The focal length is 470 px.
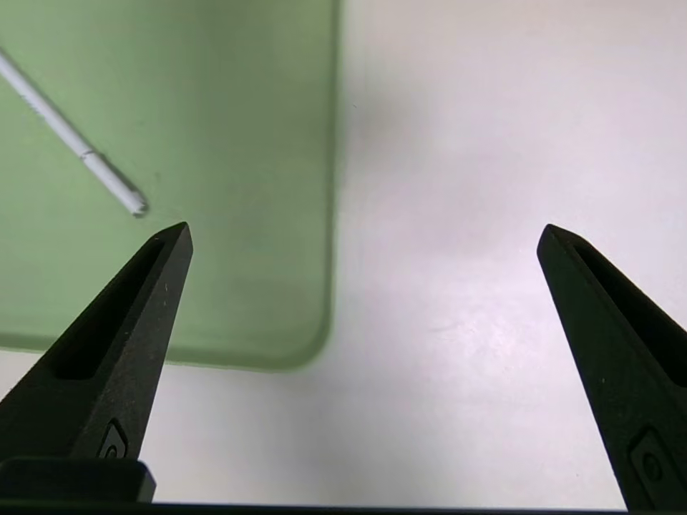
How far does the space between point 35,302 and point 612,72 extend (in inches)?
14.50

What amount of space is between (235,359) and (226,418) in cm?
4.3

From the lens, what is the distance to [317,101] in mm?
260

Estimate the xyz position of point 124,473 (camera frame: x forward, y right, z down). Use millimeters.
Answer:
(60, -29, 29)

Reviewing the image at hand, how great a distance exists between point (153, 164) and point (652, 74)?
0.915 feet

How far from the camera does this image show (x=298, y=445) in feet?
0.979

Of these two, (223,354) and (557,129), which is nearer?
(557,129)

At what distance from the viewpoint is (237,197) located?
0.272 metres

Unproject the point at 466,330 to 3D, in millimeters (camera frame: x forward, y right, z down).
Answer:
(278, 73, 43)

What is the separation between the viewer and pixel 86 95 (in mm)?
268

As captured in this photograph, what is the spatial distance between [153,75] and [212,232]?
95 mm

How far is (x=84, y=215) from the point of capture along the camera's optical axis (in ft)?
0.920

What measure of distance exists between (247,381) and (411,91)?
0.655ft

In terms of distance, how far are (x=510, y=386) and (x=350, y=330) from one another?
101 millimetres

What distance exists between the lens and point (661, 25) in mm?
249

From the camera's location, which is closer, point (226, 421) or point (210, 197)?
point (210, 197)

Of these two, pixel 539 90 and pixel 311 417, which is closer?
pixel 539 90

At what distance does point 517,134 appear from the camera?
25.9 centimetres

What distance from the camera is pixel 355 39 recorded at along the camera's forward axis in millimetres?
257

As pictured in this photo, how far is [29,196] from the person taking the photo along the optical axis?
0.281m

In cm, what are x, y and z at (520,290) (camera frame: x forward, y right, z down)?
(27.2, 10.2, 1.9)
